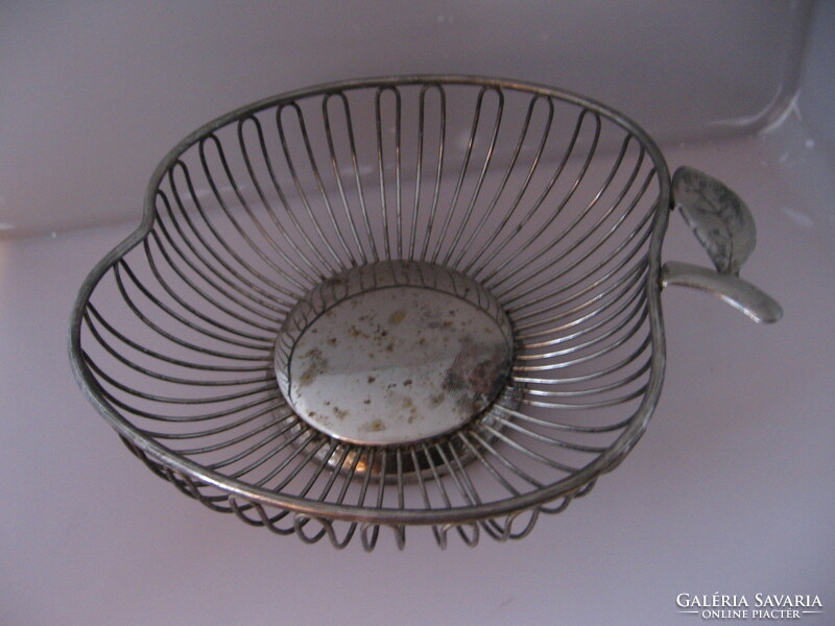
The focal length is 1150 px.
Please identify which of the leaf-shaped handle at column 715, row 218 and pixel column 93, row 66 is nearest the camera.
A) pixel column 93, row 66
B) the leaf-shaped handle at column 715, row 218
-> B) the leaf-shaped handle at column 715, row 218
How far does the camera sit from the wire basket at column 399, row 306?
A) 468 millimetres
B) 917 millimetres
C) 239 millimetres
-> A) 468 millimetres
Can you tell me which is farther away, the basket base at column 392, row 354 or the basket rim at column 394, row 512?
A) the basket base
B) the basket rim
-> A) the basket base
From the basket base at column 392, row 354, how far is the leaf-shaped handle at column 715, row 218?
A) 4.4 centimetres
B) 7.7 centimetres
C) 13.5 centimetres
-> C) 13.5 centimetres
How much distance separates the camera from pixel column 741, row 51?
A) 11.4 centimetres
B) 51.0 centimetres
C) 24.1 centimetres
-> B) 51.0 centimetres
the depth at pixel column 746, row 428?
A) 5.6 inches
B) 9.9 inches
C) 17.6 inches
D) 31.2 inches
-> C) 17.6 inches
